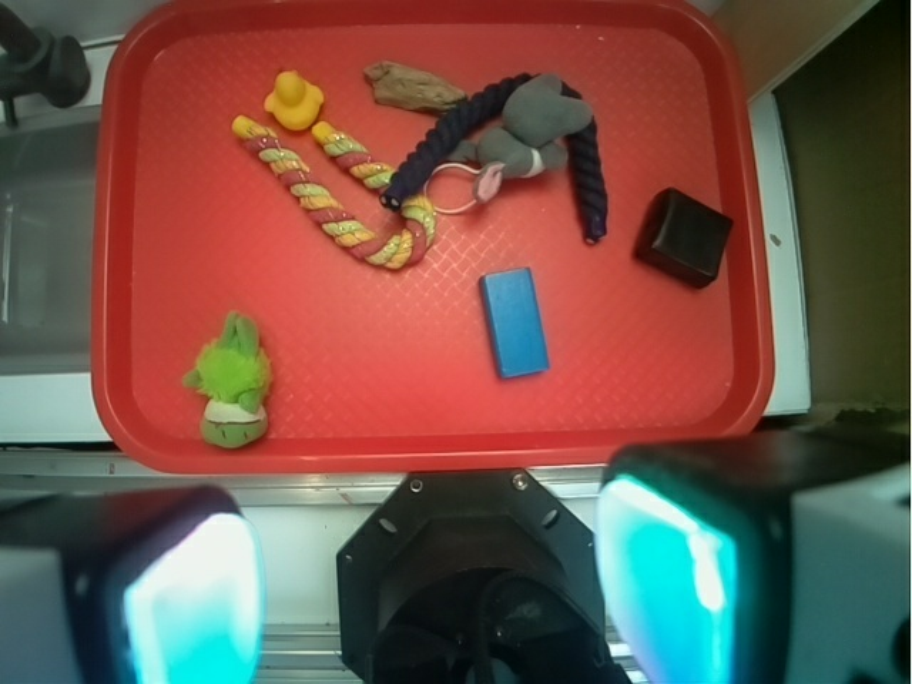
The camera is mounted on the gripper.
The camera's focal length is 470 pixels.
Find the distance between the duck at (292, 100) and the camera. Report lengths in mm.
About 277 mm from the camera.
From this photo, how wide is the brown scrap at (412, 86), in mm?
About 26 mm.
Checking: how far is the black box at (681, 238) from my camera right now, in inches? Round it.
11 in, roughly.
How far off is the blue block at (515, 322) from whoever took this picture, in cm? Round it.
That's 28 cm.
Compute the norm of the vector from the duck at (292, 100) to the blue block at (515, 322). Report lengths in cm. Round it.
It's about 19 cm.
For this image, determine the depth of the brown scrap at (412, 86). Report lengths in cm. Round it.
The depth is 28 cm.
